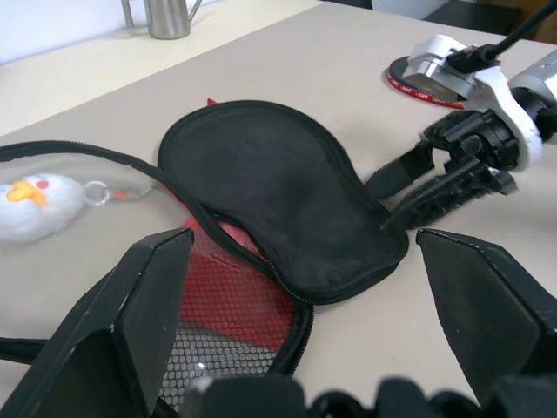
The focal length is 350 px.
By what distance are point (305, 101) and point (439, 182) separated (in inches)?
10.17

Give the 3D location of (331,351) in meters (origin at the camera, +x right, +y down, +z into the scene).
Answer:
(0.033, 0.088, 0.213)

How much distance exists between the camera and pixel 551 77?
0.237 m

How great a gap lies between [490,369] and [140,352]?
71mm

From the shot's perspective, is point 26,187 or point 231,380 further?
point 26,187

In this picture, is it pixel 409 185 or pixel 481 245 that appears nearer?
pixel 481 245

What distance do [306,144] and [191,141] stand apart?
0.402ft

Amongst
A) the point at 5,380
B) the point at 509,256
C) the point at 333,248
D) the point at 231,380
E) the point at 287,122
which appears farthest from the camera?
the point at 287,122

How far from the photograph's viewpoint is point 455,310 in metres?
0.083

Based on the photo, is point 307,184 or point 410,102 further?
point 410,102

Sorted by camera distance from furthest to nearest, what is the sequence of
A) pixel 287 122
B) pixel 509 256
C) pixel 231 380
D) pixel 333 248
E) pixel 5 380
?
pixel 287 122 → pixel 333 248 → pixel 5 380 → pixel 509 256 → pixel 231 380

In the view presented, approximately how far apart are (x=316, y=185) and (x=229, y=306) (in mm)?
141

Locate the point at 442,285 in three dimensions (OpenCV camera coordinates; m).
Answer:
(0.044, 0.020, 0.090)

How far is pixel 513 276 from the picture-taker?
2.69 inches

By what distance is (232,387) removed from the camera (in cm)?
4.9

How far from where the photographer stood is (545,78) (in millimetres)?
238

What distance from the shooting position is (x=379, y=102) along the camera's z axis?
453mm

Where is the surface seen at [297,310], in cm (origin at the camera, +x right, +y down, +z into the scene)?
(1.3, 6.6, 23.0)

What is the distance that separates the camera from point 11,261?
0.252 m

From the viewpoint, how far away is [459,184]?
0.237 m

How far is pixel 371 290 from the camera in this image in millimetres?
246

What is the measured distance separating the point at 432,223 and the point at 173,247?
25.5 centimetres

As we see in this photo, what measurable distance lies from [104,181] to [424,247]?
30.1cm
